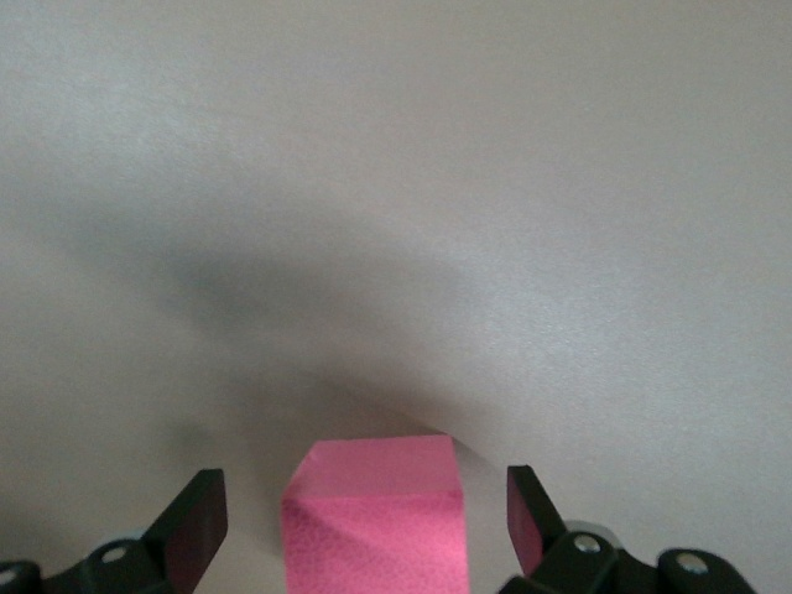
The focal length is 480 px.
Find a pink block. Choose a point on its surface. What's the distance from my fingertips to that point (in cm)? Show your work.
Where the fingertips would meet: at (367, 473), depth ~ 16.4 cm
Pink block: at (375, 520), depth ~ 15.0 cm
Forward = object depth - fingertip depth = 15.0 - 16.4 = -1.4 cm
Right of the fingertips ~ 0.3 cm
Down from the fingertips ~ 1.0 cm
Distance = sqrt(forward**2 + right**2 + down**2) = sqrt((-1.4)**2 + 0.3**2 + 1.0**2) = 1.7 cm
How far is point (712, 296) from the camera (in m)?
0.21
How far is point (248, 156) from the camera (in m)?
0.21
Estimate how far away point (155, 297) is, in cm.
21.5
